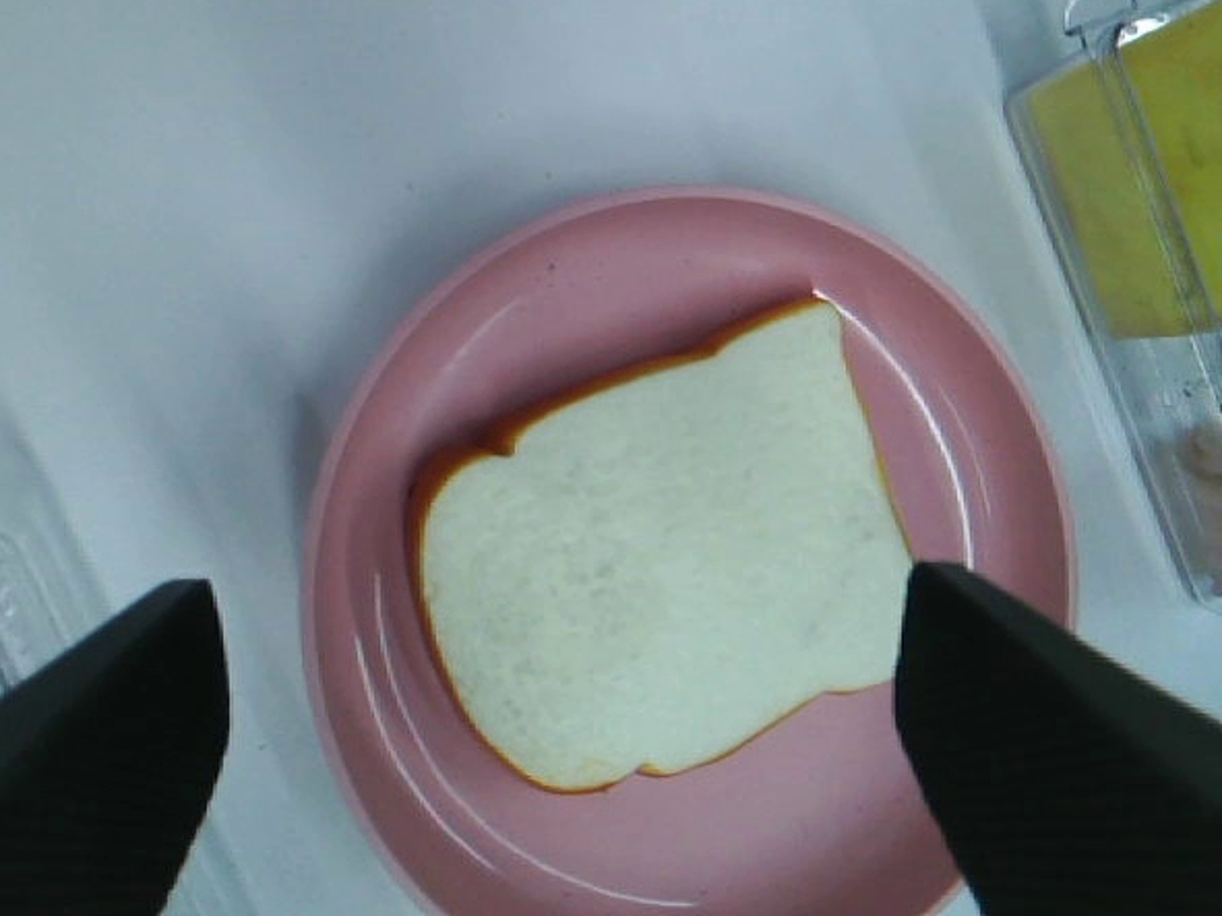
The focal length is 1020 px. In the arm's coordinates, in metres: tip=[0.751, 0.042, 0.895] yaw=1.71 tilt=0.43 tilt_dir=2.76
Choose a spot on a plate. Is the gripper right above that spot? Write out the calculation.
Plate: pixel (805, 823)
Spot straight below the gripper: (419, 503)
Offset right in the image ≈ 0.112 m
Offset up in the image ≈ -0.093 m
Image right, in the arm's axes = (cos(yaw), sin(yaw)) = (cos(1.71), sin(1.71)) = (-0.139, 0.990)
Image up, in the arm's axes = (-sin(yaw), cos(yaw)) = (-0.990, -0.139)
Move = offset right × image right + offset up × image up = 0.112 × (-0.139, 0.990) + (-0.093) × (-0.990, -0.139) = (0.077, 0.124) m
Goal = tip + move = (0.751, 0.042) + (0.077, 0.124) = (0.828, 0.166) m
Distance to move = √(0.077² + 0.124²) = 0.146 m
Lined up (within 0.02 m)? 0.146 ≥ 0.02, so no
